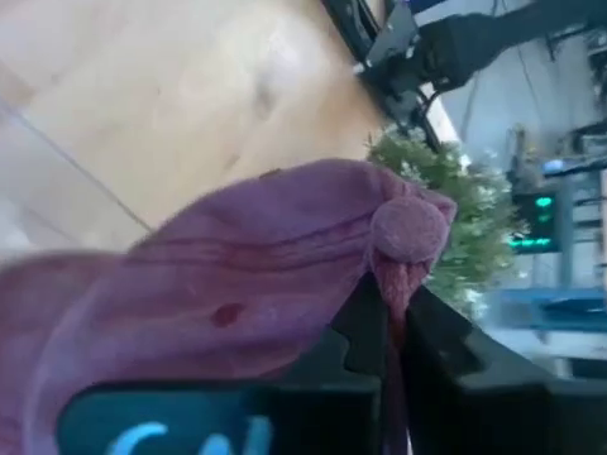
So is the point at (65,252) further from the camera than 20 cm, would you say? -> Yep.
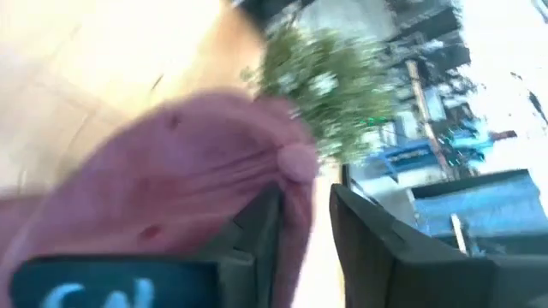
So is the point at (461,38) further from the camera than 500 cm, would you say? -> Nope.
